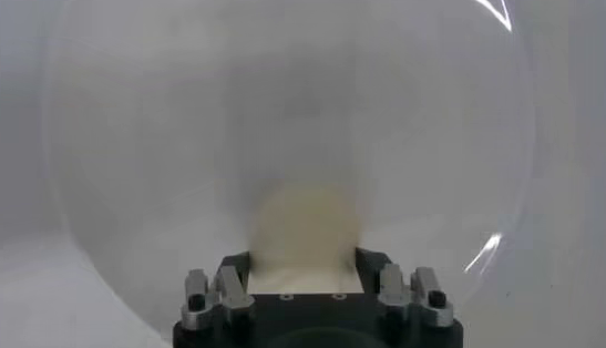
Pixel [4, 239] appears at a camera distance of 208 millimeters.
The distance between the camera and pixel [223, 222] comes out to 234 millimeters.
The distance between the camera and pixel [92, 241] comes out to 197 millimeters.
Pixel [108, 182] is at a depth of 204 millimeters.
Pixel [543, 226] lies at roughly 306 millimeters from the camera.
The estimated depth of pixel [557, 262] from the camera is 313 millimeters.
From the lens, pixel [576, 258] is about 319 millimeters away.
The vector from pixel [4, 239] to pixel [92, 241] has a length of 62 millimeters.
